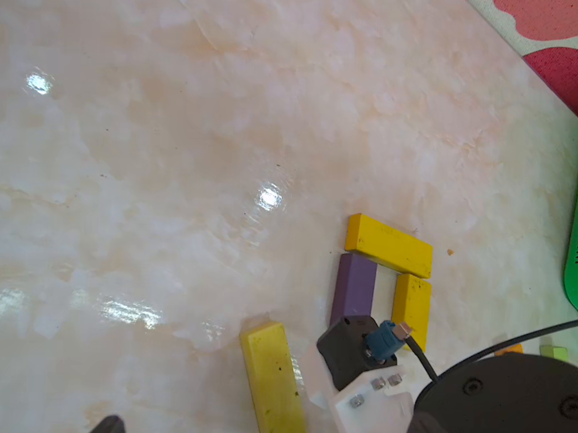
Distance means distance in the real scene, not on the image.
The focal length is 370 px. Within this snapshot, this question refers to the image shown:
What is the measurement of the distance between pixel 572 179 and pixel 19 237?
66.8 centimetres

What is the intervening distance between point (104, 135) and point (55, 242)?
6.7cm

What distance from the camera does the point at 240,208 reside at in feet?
0.88

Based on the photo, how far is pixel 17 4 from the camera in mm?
212

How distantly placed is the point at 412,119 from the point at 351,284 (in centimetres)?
18.8

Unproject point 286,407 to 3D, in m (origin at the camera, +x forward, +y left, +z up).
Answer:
(0.248, 0.002, -0.121)

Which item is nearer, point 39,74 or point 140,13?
point 39,74

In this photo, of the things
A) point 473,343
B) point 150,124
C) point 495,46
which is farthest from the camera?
point 495,46

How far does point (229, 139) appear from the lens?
0.893ft

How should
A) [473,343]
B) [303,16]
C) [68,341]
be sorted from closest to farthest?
[68,341], [303,16], [473,343]

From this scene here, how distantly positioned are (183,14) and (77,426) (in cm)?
25.8

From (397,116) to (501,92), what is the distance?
206 millimetres

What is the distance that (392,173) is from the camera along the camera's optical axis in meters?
0.36

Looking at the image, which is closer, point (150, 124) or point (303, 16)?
point (150, 124)

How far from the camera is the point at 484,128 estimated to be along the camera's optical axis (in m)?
0.46

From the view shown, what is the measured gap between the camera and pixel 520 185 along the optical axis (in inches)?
18.95

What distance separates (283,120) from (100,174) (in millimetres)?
144

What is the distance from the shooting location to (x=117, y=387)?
209mm

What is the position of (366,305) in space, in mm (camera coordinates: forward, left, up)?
(299, -61, -67)

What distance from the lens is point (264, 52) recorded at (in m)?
0.30

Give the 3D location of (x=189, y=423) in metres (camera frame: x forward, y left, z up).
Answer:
(0.227, 0.062, -0.121)

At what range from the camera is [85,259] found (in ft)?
0.69
